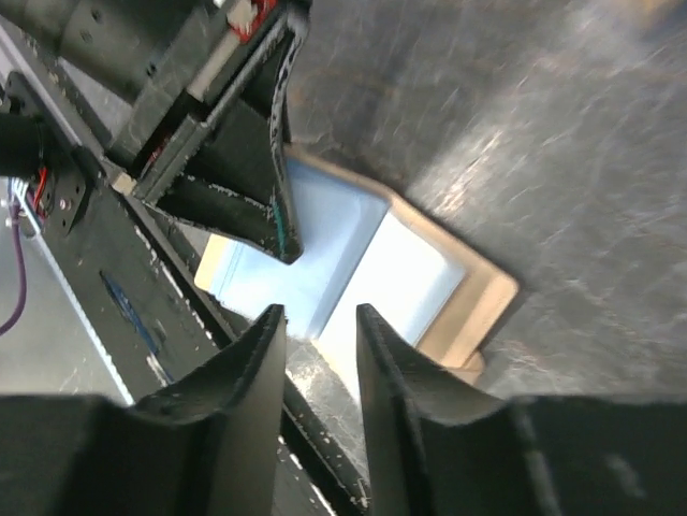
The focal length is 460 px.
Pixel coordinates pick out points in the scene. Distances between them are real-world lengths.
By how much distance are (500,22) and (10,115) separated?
43.4 centimetres

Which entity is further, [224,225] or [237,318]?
[237,318]

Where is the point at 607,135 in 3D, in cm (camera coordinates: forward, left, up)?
(19.6, -10.9, 5.1)

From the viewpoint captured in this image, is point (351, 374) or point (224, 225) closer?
point (224, 225)

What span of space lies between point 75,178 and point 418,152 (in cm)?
32.9

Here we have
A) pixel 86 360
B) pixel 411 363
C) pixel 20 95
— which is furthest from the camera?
pixel 20 95

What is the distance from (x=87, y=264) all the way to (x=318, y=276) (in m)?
0.278

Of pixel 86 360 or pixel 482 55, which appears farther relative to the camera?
pixel 86 360

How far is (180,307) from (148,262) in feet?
0.172

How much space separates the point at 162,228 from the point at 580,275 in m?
0.303

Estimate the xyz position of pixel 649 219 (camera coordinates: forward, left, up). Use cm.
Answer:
(18.9, -12.2, 1.5)

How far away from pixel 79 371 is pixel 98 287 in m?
0.094

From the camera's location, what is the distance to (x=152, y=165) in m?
0.176

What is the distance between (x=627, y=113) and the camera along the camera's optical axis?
0.629ft

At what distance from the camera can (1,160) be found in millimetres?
406

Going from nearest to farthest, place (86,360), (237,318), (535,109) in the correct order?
(535,109) < (237,318) < (86,360)

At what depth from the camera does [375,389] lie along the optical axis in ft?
0.301

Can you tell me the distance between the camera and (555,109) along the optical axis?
0.206 m

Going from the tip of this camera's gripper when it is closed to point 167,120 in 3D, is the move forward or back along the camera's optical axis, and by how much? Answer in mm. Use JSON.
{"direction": "forward", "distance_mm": 24}

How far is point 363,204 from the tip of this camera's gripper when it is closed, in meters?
0.097

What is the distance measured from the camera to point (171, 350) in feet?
1.177

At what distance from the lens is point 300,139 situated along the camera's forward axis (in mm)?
283

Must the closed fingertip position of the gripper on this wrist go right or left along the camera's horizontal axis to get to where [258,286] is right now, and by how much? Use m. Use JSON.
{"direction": "left", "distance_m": 0.041}

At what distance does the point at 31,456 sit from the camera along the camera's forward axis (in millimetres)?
30

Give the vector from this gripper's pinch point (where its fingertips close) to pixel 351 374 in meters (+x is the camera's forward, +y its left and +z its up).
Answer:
(0.112, -0.011, -0.048)

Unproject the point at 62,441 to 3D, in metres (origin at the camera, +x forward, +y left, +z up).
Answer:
(0.031, 0.020, -0.013)

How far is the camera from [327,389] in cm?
28.0
